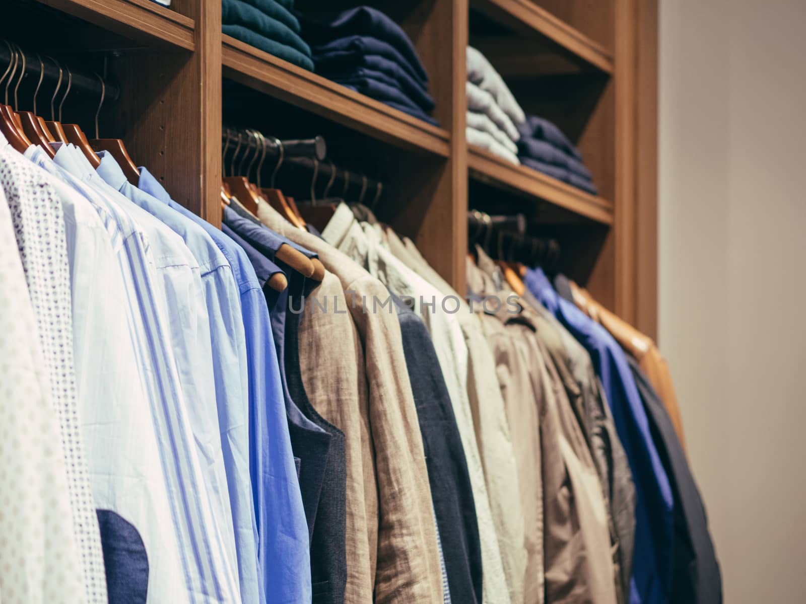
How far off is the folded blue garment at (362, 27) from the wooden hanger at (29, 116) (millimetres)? Roughly 878 mm
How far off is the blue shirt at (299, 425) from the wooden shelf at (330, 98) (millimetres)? Roughly 684 mm
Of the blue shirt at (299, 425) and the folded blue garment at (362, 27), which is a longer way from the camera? The folded blue garment
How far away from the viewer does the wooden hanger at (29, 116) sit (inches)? Roughly 91.6 in
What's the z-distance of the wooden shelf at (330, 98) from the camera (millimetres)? Roughly 2779 mm
